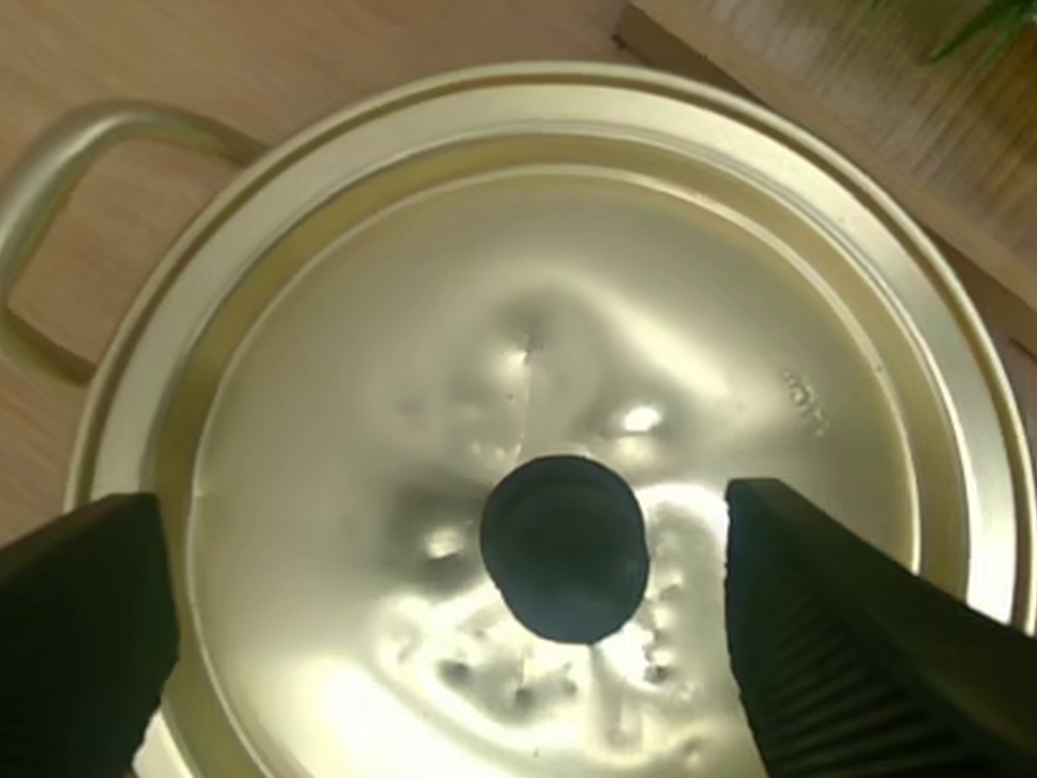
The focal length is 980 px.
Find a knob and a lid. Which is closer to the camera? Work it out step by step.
Knob: at (565, 550), depth ~ 14.3 cm
Lid: at (366, 394), depth ~ 17.2 cm
Comparison: 14.3 < 17.2
Answer: knob
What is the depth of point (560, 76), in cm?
17.4
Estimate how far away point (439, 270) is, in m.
0.17
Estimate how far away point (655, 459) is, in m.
0.17
